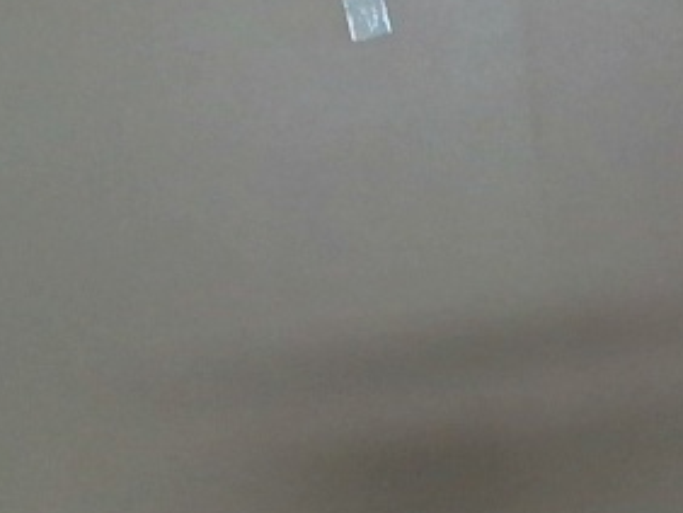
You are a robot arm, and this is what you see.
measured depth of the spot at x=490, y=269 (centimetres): 56
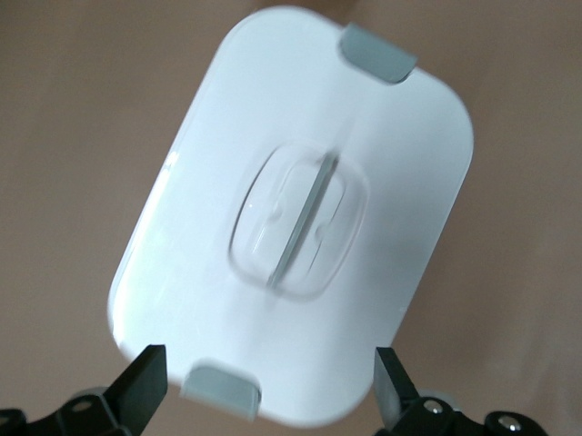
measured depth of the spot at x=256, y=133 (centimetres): 29
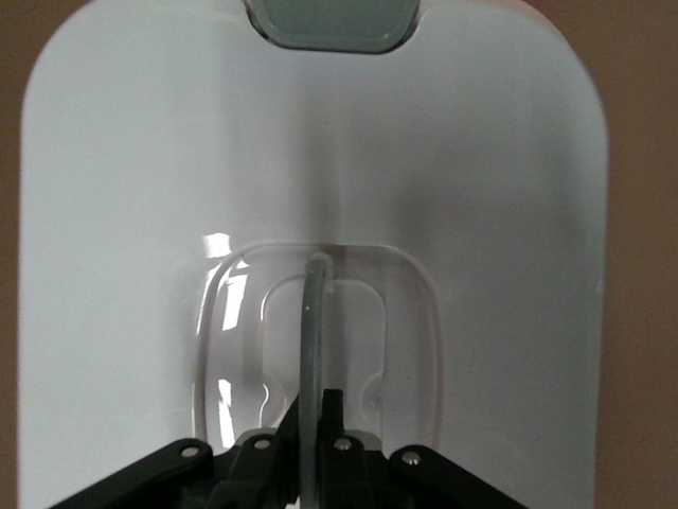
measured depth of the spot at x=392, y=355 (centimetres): 17
